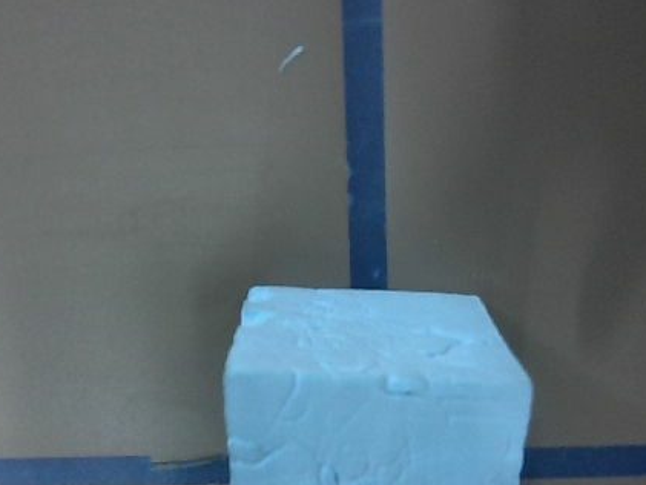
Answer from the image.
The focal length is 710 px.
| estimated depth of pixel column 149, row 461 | 8 inches. |
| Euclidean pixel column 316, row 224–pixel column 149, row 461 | 3 inches. |
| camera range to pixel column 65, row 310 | 8 inches. |
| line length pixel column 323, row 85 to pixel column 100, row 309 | 3 inches. |
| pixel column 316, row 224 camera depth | 7 inches. |
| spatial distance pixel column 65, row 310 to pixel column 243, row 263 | 2 inches. |
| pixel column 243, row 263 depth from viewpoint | 7 inches. |
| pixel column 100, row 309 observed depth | 8 inches. |
